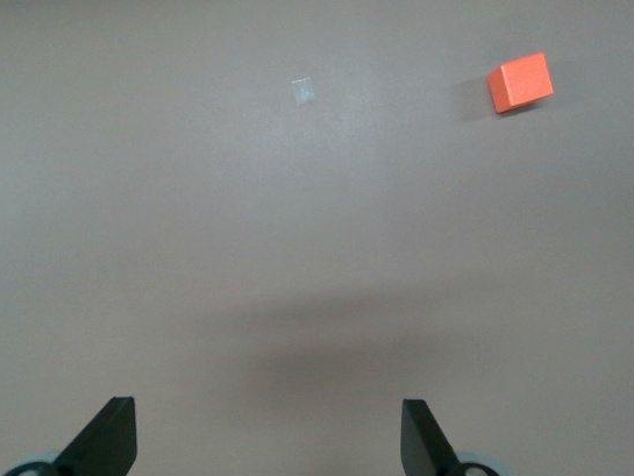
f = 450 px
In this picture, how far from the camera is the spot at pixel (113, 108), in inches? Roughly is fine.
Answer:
23 inches.
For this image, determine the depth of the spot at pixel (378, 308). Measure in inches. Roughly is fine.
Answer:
24 inches.
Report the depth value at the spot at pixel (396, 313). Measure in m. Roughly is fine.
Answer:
0.60 metres.
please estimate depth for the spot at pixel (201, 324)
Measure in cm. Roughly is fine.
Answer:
61 centimetres.
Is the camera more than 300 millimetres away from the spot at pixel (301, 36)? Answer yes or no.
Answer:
Yes.
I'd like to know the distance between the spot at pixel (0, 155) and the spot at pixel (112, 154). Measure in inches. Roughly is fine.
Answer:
6 inches.
